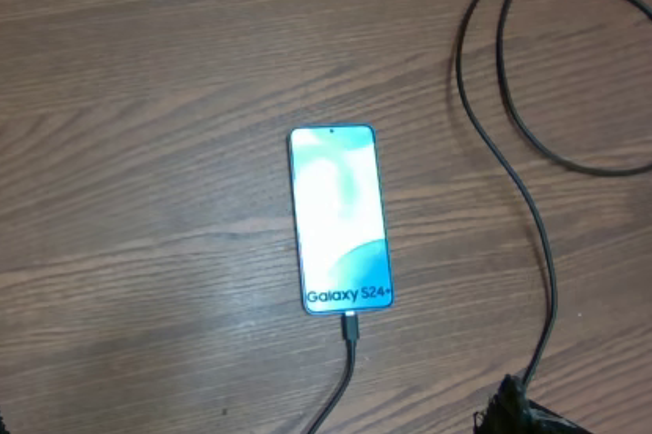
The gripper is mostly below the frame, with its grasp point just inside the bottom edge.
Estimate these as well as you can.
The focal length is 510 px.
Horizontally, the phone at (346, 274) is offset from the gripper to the right.
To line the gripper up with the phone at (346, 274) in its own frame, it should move 0.08 m to the right and 0.14 m down.
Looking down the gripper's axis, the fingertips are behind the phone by 0.29 m.
